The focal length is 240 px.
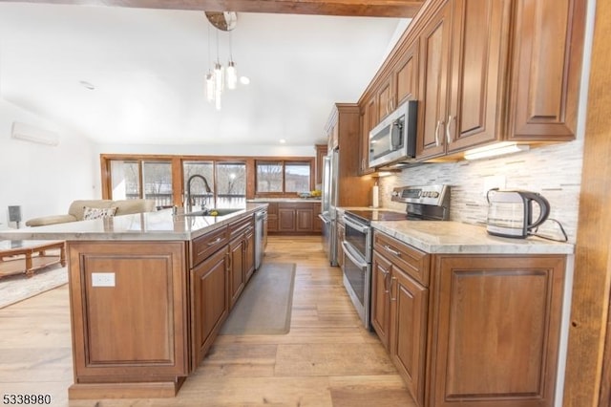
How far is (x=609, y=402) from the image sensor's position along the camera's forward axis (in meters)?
0.98

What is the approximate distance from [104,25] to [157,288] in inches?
134

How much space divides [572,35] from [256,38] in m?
2.98

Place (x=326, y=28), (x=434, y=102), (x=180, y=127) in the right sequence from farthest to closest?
1. (x=180, y=127)
2. (x=326, y=28)
3. (x=434, y=102)

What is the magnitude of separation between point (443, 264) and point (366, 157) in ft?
6.91

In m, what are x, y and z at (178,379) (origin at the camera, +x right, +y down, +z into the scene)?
(-0.72, 1.00, 1.38)

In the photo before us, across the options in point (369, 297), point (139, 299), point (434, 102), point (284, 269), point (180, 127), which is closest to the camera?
point (139, 299)

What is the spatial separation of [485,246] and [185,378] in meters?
1.77

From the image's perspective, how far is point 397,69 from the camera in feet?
6.82

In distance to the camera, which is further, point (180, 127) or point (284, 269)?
point (180, 127)

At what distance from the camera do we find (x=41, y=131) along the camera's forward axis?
4691 millimetres

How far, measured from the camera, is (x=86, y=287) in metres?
1.28

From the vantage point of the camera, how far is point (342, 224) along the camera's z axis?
2.96 metres

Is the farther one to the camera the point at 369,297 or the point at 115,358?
the point at 369,297

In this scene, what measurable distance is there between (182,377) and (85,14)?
3.83 meters

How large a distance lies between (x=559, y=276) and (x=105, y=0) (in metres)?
3.36

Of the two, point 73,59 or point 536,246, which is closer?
point 536,246

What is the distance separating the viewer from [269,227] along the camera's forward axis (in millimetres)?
5852

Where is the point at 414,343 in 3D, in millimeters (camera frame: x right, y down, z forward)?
(541, 693, 1207)

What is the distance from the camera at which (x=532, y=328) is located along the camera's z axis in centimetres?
111

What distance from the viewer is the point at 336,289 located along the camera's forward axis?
8.90 ft

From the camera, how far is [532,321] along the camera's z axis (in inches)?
43.4

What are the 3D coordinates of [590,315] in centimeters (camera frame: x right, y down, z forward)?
(116, 46, 100)
